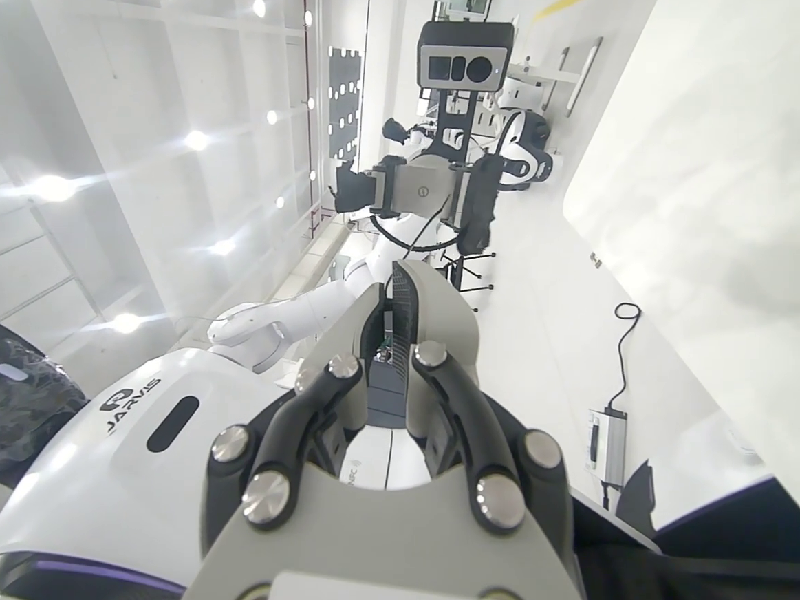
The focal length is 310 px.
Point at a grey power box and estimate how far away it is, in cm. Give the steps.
Location: (605, 436)
Endpoints: (604, 482), (607, 414)
Apparent span = √((607 − 604)² + (482 − 414)²) = 68 px
Physical span ≈ 24.9 cm
Depth = focal length × physical span / apparent span = 310 × 24.9 / 68 = 113.5 cm
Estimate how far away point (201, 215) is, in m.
4.99
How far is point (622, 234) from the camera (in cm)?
42.8
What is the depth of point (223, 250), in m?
5.47
